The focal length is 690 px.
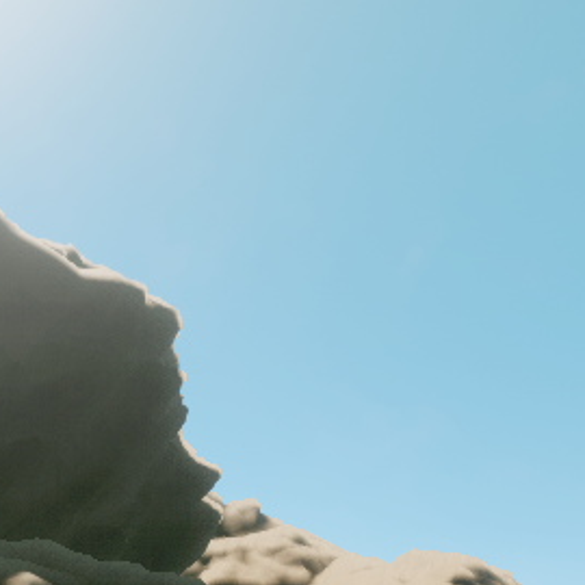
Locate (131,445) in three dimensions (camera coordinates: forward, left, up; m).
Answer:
(36.62, 8.80, -8.46)

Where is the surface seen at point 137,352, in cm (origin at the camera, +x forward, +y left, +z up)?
(4080, 913, -380)

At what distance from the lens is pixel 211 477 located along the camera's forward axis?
171 ft

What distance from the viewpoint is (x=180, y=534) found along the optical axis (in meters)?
50.3

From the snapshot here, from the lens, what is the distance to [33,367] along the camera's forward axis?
31.0 metres

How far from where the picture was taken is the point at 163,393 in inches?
1553

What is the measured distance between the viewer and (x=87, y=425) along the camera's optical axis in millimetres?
34354

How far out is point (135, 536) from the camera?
45131mm

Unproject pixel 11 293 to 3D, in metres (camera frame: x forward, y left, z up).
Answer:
(31.94, 12.73, -0.34)

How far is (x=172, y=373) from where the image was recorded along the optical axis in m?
40.7

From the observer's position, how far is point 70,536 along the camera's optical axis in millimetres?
34781

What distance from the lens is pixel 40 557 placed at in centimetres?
1734
